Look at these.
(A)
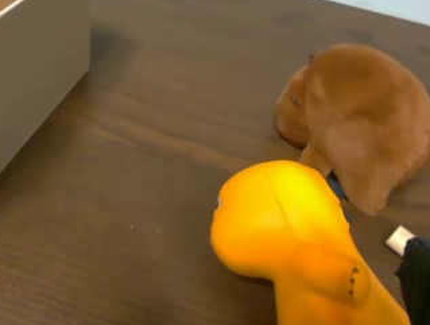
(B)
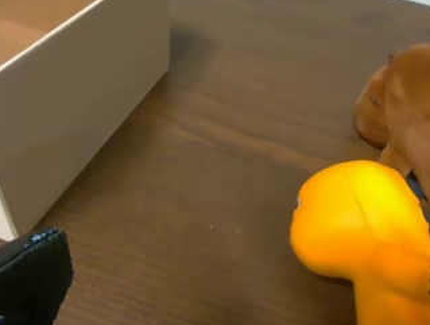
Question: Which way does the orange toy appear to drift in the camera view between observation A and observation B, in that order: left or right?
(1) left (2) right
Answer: 2

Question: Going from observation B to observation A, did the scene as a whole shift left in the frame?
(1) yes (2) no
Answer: 1

